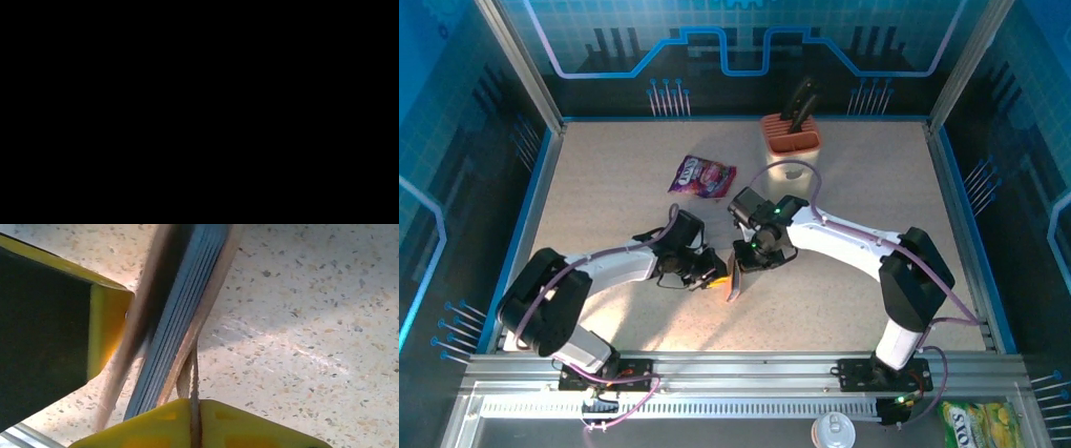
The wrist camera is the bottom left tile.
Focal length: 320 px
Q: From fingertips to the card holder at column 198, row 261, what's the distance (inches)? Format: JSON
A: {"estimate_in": 2.7}
